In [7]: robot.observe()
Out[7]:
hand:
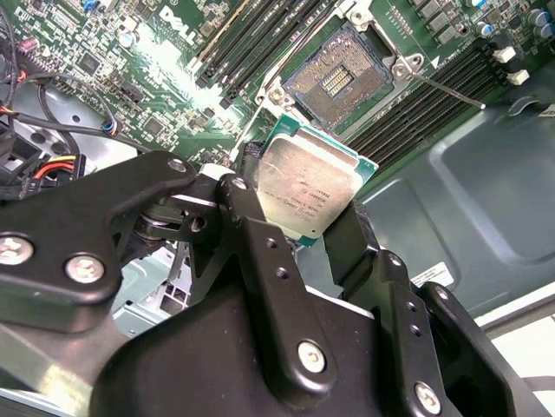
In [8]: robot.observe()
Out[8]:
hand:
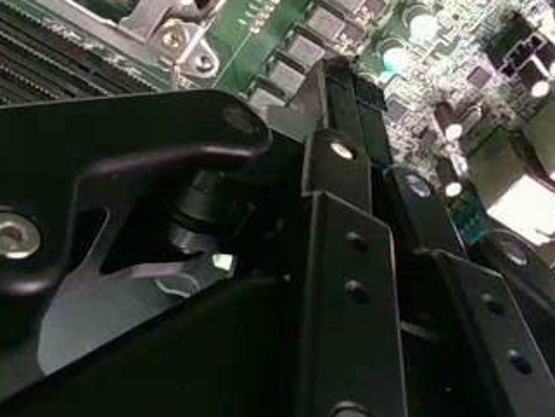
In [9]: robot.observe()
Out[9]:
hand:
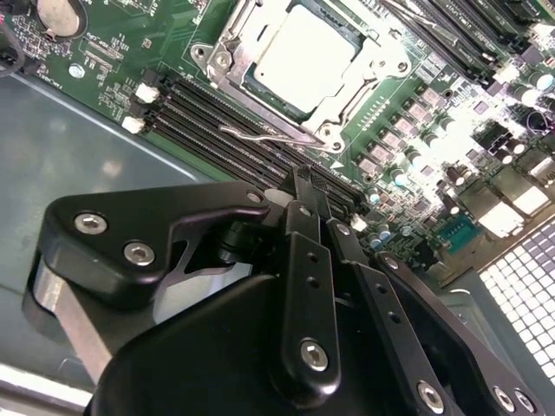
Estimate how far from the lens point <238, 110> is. approx. 198 mm
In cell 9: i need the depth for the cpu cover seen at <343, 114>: approx. 194 mm
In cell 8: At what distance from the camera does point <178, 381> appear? approx. 73 mm
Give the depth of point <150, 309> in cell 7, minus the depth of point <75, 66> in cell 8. 60 mm
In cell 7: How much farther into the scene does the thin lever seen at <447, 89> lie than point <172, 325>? approx. 142 mm
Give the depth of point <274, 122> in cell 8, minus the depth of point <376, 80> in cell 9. -51 mm
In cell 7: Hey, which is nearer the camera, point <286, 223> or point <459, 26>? point <286, 223>
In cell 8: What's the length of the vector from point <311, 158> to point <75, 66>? approx. 118 mm
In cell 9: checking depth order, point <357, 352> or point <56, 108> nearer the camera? point <357, 352>
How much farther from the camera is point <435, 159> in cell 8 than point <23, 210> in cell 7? 158 mm
